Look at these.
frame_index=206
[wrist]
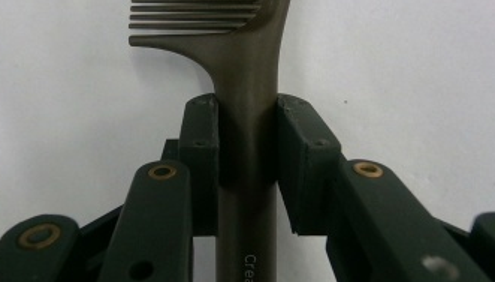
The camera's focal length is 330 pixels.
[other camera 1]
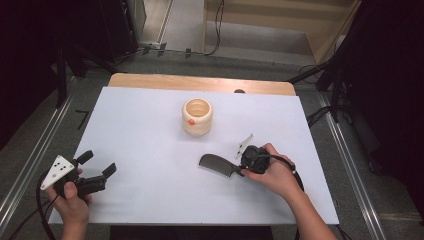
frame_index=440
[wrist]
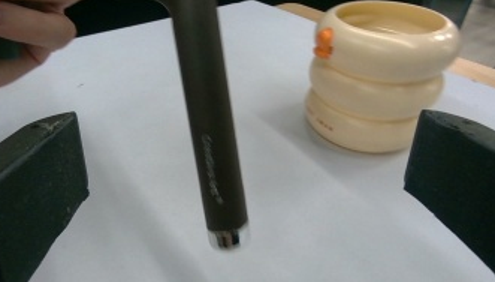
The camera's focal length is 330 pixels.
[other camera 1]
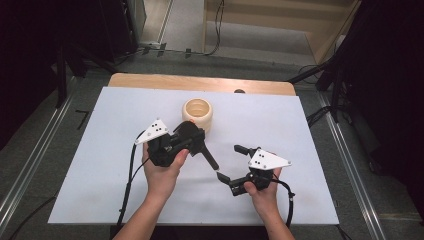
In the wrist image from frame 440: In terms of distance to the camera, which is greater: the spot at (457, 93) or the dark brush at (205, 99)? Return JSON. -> {"answer": "spot at (457, 93)"}
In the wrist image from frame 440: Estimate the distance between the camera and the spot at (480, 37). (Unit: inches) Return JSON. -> {"answer_in": 93.5}
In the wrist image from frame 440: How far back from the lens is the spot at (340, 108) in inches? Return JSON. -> {"answer_in": 10.2}
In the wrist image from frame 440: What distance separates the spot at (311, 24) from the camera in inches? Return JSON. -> {"answer_in": 20.6}
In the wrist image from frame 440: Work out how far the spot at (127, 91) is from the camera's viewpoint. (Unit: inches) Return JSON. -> {"answer_in": 13.7}
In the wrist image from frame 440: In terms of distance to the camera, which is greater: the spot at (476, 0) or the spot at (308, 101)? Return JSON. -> {"answer": "spot at (476, 0)"}
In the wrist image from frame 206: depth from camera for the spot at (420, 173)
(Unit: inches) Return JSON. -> {"answer_in": 4.8}
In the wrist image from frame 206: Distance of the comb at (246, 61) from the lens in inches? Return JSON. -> {"answer_in": 3.6}
